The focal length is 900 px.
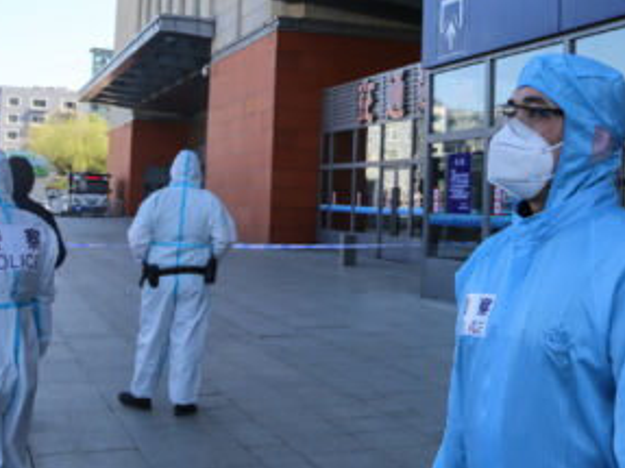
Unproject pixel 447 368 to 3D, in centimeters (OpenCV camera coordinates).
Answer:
(125, 124, 829)

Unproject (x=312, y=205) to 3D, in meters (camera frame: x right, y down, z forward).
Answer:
(0.06, -0.80, 25.18)

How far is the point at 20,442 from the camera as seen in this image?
4.19 metres

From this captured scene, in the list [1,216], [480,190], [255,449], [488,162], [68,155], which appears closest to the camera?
[488,162]

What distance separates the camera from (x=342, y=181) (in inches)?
954

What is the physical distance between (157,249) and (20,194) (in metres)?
2.17

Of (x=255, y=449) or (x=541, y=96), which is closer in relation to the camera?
(x=541, y=96)

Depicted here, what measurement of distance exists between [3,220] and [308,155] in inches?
818

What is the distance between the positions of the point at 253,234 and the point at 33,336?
2164 centimetres

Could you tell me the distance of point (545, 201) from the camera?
1.96 metres

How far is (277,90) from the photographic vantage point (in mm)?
24400

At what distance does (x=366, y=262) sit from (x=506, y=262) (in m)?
19.0

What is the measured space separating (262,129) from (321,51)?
271 centimetres

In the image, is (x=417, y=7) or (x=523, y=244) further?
(x=417, y=7)

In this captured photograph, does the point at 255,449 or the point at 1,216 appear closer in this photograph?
the point at 1,216

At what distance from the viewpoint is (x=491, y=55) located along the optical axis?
1200 cm

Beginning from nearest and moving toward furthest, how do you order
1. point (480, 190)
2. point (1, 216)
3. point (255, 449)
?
point (1, 216) → point (255, 449) → point (480, 190)

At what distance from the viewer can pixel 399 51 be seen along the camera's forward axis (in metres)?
25.3

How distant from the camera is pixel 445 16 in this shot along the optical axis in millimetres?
13074

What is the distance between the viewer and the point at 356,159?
2310cm

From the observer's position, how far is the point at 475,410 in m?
1.83

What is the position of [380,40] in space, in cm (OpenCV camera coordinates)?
(190, -548, 2519)

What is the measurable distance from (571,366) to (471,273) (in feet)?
1.43
